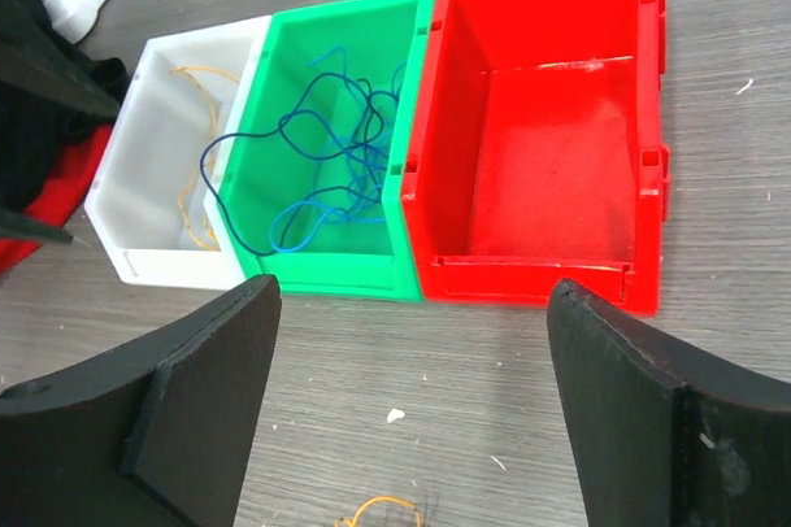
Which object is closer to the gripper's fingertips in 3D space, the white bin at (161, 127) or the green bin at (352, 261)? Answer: the green bin
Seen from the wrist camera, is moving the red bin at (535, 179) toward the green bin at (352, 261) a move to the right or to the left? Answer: left
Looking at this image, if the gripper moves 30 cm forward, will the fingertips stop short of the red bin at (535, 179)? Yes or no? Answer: no
